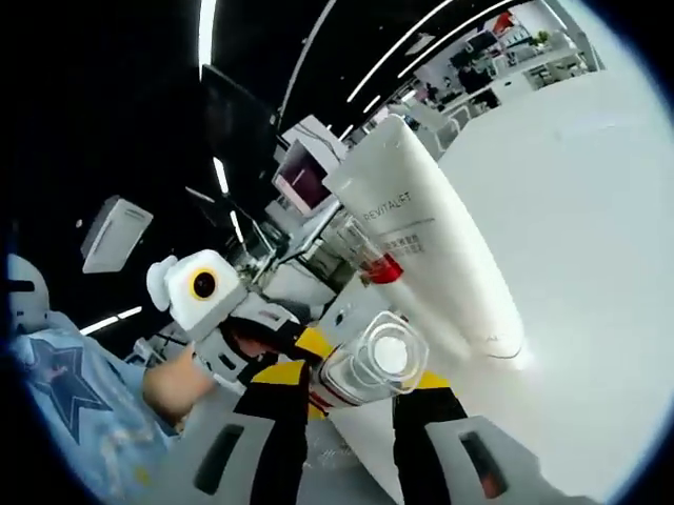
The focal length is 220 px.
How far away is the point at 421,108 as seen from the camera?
1.862 m

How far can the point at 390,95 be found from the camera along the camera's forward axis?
3674 millimetres

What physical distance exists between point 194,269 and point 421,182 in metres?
0.179

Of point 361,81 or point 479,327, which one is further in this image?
point 361,81

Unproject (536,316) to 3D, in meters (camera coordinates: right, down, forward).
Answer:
(0.159, 0.045, 0.138)

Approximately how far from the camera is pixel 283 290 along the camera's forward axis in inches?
66.27

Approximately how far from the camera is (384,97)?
12.240 feet

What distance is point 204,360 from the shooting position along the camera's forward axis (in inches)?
5.84

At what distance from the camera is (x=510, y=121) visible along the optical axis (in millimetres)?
443

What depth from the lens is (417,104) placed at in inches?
74.16

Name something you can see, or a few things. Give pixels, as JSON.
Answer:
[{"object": "clear cap", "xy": [380, 361]}]

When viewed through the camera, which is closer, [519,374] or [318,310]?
[519,374]

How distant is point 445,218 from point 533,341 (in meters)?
0.146

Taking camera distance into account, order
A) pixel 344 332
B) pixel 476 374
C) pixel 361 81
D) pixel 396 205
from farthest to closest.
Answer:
1. pixel 361 81
2. pixel 344 332
3. pixel 476 374
4. pixel 396 205

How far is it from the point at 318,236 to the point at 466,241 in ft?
1.879

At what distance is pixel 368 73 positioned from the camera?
3.324 meters

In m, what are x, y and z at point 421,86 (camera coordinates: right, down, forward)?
(1.414, -3.547, 3.257)

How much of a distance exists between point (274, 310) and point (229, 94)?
0.659 metres
